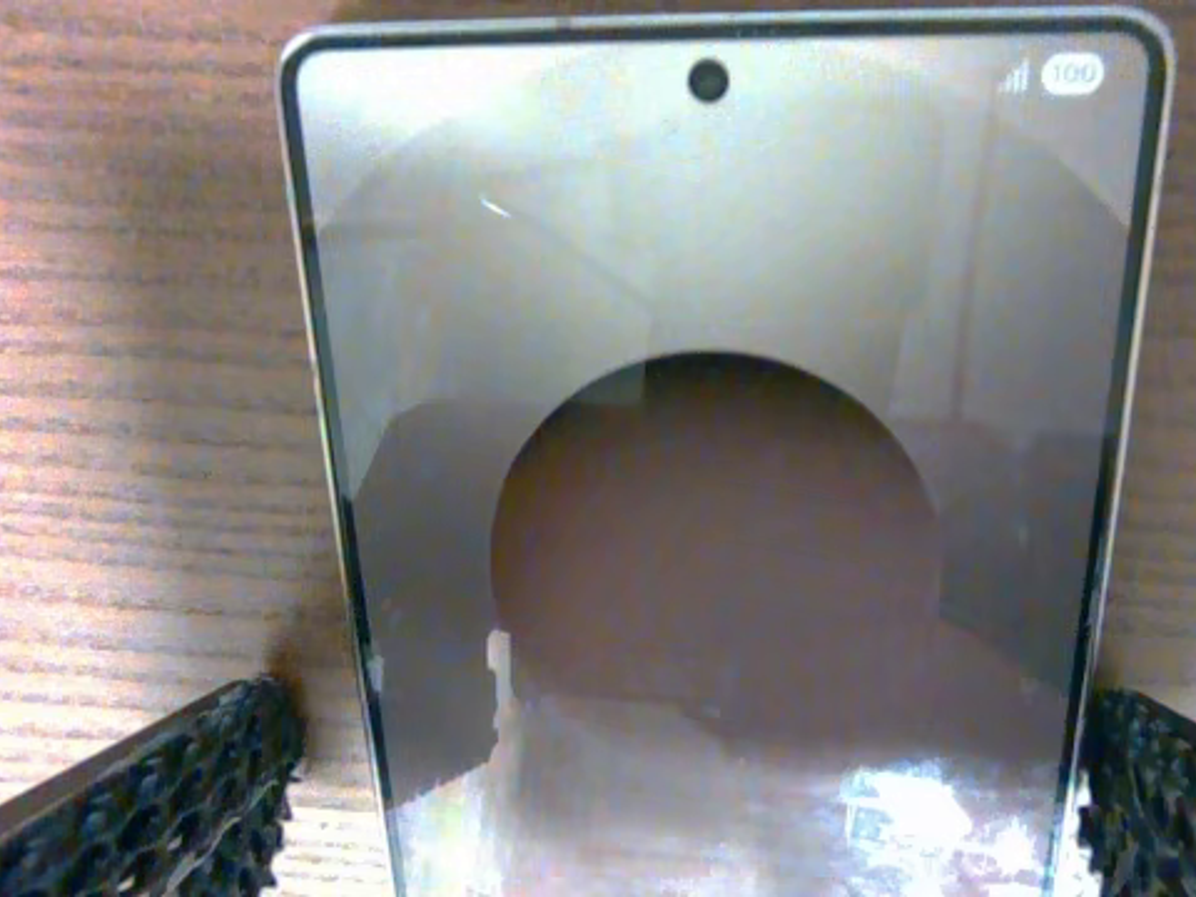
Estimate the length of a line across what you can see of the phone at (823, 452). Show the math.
Physical span ≈ 7.7 cm
Edge pixels: (327, 452), (1122, 452)
Apparent span = 1122 - 327 = 795 px
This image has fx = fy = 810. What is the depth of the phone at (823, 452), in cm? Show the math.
Depth = focal length · physical span / apparent span = 810 · 7.7 / 795 = 7.8 cm
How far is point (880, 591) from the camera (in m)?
0.083
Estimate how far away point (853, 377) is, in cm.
7.6
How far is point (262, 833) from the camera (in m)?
0.089
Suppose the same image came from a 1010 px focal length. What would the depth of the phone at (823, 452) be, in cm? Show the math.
Depth = focal length · physical span / apparent span = 1010 · 7.7 / 795 = 9.8 cm
